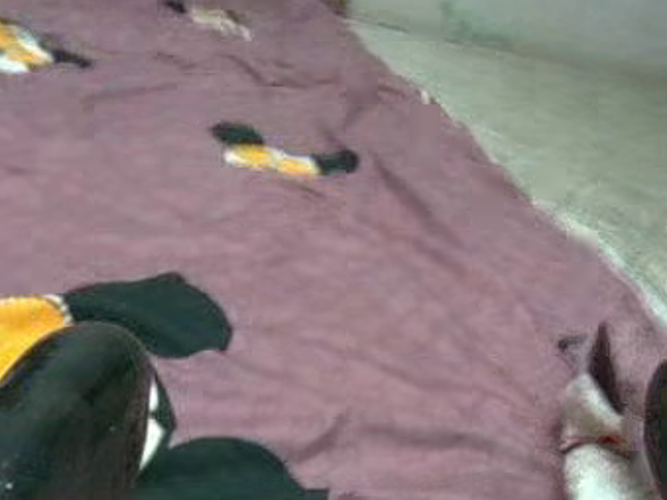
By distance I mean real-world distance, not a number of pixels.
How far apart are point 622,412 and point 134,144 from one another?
0.477 meters

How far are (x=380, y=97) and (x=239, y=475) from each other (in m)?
0.703

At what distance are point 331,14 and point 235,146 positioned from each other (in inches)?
26.79

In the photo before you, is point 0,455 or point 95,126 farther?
point 95,126

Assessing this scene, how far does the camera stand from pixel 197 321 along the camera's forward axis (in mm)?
466

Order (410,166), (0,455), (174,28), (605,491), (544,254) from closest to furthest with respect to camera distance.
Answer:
(0,455) → (605,491) → (544,254) → (410,166) → (174,28)

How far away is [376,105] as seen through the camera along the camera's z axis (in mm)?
951

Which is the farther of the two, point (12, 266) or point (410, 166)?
point (410, 166)

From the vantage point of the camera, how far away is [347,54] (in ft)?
3.780

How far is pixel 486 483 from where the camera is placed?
0.376 meters

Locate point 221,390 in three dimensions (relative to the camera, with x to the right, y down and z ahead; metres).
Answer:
(-0.057, 0.072, 0.407)

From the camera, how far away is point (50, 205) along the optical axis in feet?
1.881

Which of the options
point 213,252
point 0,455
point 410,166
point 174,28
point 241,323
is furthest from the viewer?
point 174,28

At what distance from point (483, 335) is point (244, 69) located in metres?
0.550

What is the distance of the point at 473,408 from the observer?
0.443 meters

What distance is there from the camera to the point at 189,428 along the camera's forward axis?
375mm

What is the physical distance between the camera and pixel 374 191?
28.52 inches

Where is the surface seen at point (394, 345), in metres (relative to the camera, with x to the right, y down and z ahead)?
(0.037, 0.058, 0.488)

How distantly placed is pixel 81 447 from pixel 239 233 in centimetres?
51.7

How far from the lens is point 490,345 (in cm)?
50.9

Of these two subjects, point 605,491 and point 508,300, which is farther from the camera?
point 508,300

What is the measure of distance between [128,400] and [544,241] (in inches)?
24.82

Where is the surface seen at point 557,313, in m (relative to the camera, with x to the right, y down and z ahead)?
(0.160, 0.046, 0.568)
